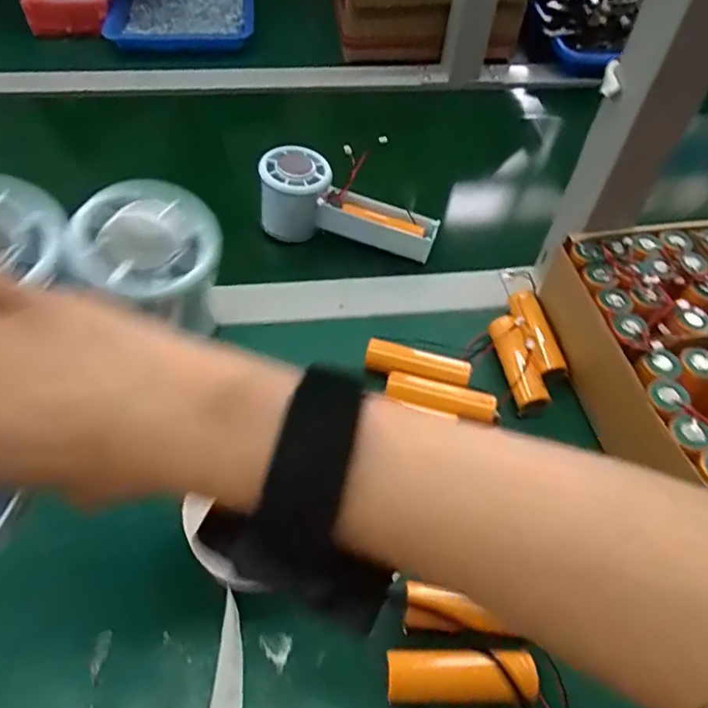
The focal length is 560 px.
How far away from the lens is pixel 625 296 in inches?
13.95

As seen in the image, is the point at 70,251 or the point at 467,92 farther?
the point at 467,92

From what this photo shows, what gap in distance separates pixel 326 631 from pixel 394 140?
22.68 inches

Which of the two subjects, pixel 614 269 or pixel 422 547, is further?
pixel 614 269

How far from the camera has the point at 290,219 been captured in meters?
0.462

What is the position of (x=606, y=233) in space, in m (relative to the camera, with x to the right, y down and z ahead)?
(0.173, -0.083, 0.384)

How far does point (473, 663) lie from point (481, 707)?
19 mm

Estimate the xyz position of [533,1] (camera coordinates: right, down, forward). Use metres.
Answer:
(0.233, -0.460, 0.722)

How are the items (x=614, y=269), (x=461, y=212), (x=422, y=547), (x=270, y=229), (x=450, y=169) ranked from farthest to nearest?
(x=461, y=212) > (x=450, y=169) > (x=270, y=229) > (x=614, y=269) > (x=422, y=547)

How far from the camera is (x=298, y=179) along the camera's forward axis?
0.433 meters

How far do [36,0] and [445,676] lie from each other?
2.598 feet

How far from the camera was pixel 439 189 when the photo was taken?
794mm

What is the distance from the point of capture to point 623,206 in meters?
0.373

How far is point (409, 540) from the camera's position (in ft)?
0.534

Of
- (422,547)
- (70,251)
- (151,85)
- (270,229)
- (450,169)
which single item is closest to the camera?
(422,547)

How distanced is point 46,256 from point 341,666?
0.240m

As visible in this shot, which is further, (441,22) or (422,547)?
(441,22)

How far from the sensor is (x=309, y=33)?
69.8 centimetres

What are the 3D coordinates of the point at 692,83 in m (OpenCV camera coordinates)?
(0.188, -0.151, 0.310)

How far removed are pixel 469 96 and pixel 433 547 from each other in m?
0.646

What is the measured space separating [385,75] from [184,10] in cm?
30.5

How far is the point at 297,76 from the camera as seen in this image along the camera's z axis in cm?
63.3

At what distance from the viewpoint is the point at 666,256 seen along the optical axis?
376mm
